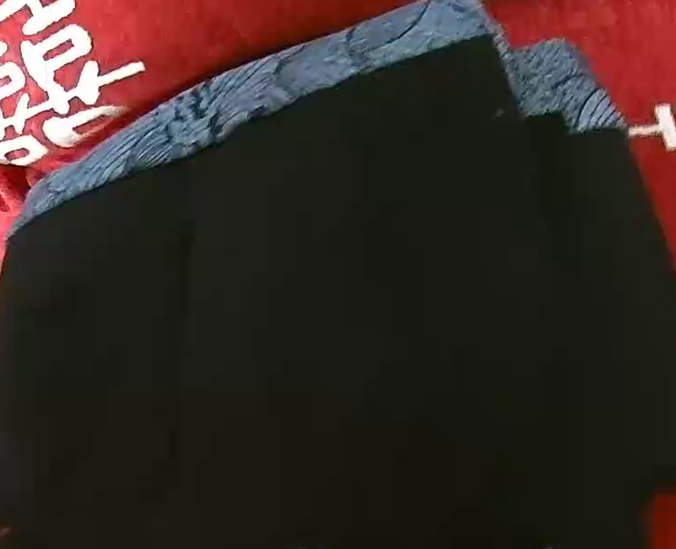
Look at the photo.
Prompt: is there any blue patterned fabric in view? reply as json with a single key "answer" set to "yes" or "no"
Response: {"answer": "yes"}

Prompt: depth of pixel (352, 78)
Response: Approximately 0.18 metres.

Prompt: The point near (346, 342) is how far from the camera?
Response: Roughly 0.15 metres from the viewpoint.

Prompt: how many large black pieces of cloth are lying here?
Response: one

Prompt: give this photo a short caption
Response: dark garment on red patterned fabric

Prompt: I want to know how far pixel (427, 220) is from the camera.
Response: It's roughly 0.15 metres from the lens.

